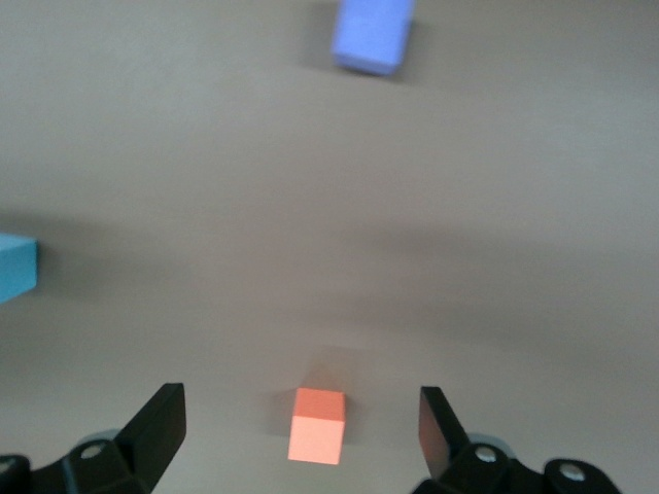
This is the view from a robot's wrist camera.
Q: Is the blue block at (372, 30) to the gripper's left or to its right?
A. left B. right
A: B
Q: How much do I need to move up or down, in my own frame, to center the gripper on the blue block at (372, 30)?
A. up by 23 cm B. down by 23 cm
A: A
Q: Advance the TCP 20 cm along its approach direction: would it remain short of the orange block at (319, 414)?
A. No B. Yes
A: B
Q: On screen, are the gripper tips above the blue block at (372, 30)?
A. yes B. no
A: B
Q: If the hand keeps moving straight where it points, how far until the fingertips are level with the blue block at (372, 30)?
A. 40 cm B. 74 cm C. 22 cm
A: C
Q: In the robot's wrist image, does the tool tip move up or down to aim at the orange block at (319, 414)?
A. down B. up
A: A
